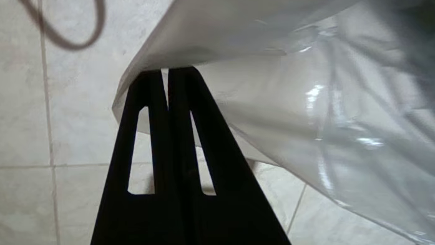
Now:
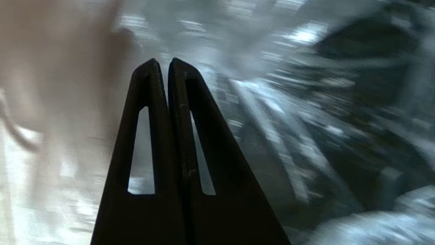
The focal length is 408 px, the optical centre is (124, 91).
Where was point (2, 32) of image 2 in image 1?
out of view
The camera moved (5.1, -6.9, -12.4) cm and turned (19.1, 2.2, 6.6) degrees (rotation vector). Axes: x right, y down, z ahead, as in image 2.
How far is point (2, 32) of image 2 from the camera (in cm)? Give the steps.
In image 1: out of view, so can't triangulate
Depth ≈ 45.0 cm
